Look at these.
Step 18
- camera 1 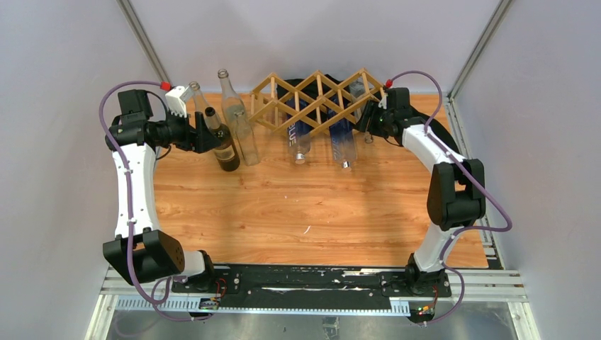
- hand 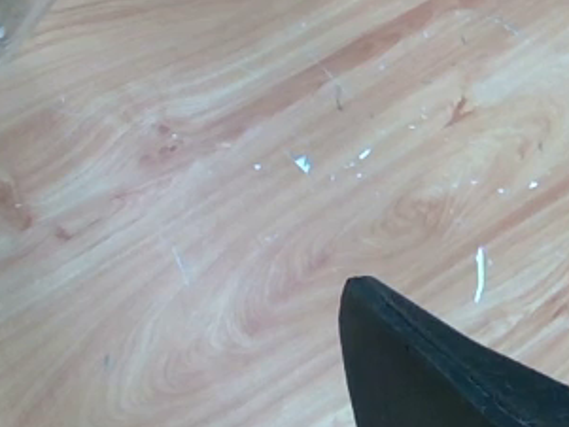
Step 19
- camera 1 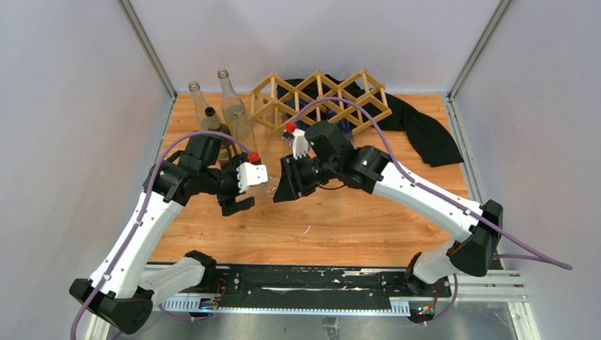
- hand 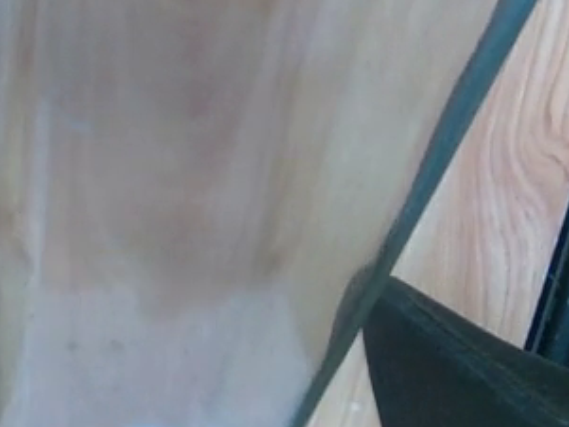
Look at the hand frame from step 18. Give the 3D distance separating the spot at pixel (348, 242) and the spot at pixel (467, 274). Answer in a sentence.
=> My estimate is 8.6 centimeters.
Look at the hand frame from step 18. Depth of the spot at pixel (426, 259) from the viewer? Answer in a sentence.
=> That's 50.8 centimeters.
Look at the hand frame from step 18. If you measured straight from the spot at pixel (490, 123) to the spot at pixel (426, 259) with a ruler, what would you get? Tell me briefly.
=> Approximately 9.9 centimeters.
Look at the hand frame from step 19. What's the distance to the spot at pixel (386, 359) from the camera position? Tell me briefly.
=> Somewhere near 14.2 centimeters.
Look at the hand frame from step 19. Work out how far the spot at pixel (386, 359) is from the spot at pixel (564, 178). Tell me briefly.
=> Best guess: 23.8 centimeters.
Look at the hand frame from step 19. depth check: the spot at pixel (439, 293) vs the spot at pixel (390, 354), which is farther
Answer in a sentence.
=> The spot at pixel (439, 293) lies farther out.
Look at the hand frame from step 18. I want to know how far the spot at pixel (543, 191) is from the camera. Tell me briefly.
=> 55.4 centimeters.
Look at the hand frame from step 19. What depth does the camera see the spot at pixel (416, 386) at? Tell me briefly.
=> Approximately 12.6 centimeters.
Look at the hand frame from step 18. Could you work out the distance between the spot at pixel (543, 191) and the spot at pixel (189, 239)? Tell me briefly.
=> About 24.5 centimeters.
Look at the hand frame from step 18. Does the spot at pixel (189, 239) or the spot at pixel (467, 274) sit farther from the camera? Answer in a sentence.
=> The more distant is the spot at pixel (467, 274).
